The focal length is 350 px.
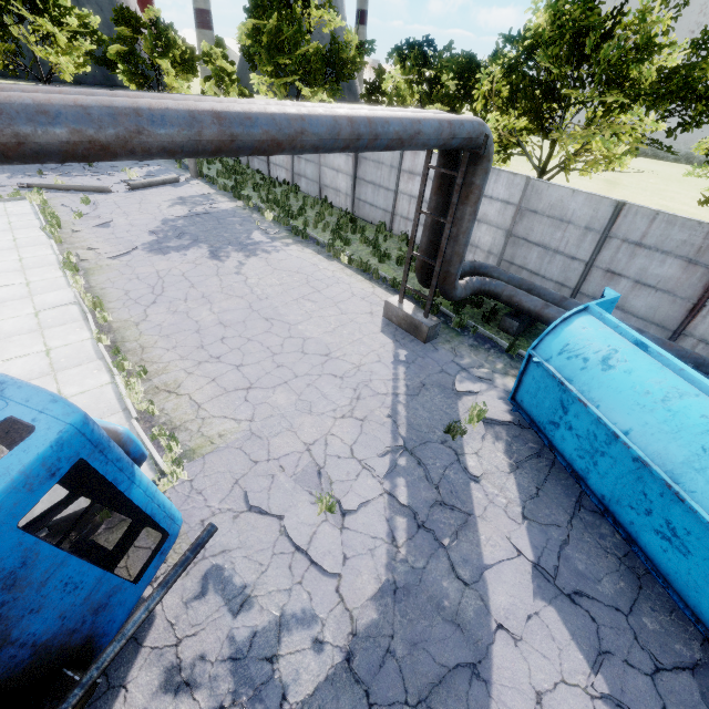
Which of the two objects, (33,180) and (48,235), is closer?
(48,235)

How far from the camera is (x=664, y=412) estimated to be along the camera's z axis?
5000mm

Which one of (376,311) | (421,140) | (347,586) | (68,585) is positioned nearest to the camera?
(68,585)

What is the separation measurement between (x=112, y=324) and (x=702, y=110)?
65.9ft

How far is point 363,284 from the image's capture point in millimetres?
12711

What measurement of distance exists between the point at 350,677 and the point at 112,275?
12518 mm

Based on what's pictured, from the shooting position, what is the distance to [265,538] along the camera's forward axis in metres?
5.54

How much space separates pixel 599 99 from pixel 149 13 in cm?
3225

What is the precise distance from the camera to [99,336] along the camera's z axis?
28.5 feet

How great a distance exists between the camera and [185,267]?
491 inches

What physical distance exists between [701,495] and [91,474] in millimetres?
8312

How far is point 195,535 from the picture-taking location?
216 inches

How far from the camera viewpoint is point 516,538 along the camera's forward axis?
5855 mm

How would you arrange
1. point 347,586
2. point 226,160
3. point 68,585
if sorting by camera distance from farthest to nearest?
point 226,160, point 347,586, point 68,585

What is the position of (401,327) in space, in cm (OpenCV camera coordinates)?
(140, -81, 1058)

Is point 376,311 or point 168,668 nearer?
point 168,668

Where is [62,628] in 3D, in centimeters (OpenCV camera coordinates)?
(-281, 264, 342)

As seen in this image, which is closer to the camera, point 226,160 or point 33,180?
point 33,180

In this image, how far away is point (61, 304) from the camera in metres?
9.95

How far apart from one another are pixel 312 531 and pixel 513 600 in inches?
122

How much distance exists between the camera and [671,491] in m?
4.59

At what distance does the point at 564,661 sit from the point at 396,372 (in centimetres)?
587

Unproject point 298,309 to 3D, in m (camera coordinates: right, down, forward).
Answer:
(-1.73, -1.39, 10.95)
